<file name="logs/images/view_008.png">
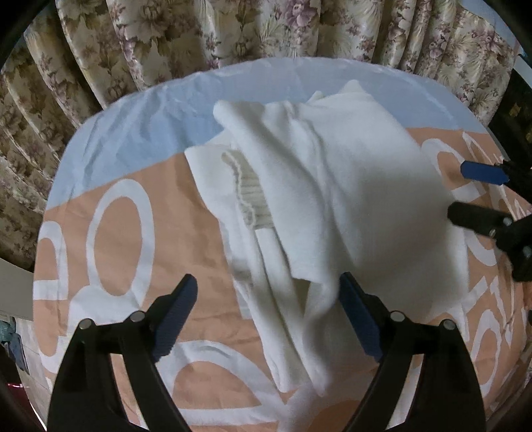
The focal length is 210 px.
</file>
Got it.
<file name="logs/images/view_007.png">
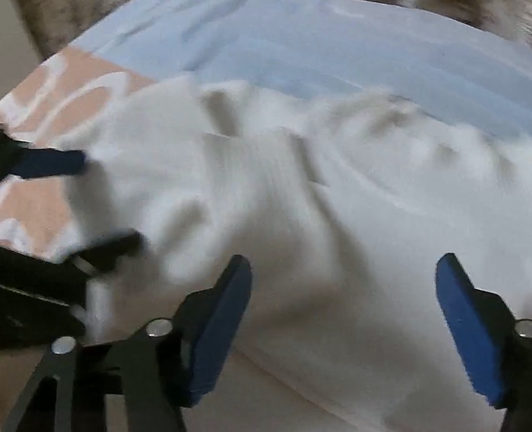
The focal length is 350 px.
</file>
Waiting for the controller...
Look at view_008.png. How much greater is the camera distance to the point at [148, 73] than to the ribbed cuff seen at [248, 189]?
Approximately 23.6cm.

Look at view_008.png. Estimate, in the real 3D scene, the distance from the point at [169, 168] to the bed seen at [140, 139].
Approximately 9.0cm.

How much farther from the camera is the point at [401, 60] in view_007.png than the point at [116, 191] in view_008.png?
8.4cm.

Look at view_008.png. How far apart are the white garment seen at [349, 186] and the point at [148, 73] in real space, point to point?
Approximately 55.6cm.

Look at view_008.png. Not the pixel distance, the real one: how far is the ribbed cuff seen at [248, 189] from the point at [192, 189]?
Approximately 8.7cm.

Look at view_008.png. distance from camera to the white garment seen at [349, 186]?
Approximately 13.3cm.

